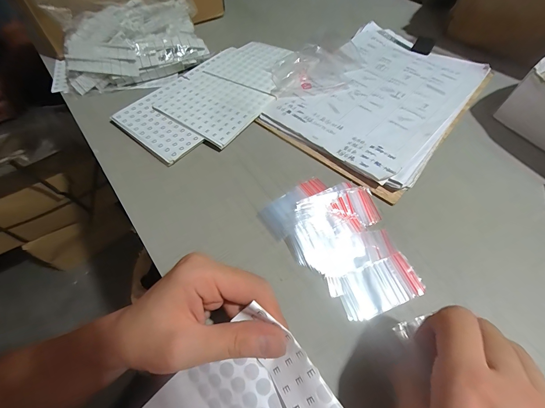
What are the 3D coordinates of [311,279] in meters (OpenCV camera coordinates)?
(0.036, 0.069, 0.248)

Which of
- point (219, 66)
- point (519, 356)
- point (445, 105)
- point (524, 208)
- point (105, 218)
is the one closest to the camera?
point (519, 356)

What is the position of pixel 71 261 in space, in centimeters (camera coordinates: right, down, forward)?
(-83.8, 23.9, 113.2)

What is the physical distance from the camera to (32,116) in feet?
3.123

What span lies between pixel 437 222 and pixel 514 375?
159 millimetres

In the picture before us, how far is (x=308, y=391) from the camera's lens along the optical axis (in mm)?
167

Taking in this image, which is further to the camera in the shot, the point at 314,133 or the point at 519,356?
the point at 314,133

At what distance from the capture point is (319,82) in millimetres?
397

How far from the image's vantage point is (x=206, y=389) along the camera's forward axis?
7.38 inches

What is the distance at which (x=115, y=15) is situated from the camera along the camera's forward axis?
406 mm

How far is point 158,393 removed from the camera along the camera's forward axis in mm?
209

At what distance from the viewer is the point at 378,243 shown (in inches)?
10.33

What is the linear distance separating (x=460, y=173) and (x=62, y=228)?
119.6 cm

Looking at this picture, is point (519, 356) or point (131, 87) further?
point (131, 87)

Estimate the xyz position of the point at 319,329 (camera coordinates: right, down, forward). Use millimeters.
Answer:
(39, 106, 226)

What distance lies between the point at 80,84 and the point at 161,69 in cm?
12.5

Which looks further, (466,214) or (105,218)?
(105,218)

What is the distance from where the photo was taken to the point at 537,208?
28.6 centimetres

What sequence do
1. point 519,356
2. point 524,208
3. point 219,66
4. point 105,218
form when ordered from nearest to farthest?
point 519,356, point 524,208, point 219,66, point 105,218

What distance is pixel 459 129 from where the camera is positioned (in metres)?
0.348

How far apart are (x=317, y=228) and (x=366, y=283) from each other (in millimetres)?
67

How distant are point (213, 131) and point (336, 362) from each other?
0.279 meters

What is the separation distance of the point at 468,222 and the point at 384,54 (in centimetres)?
30.8
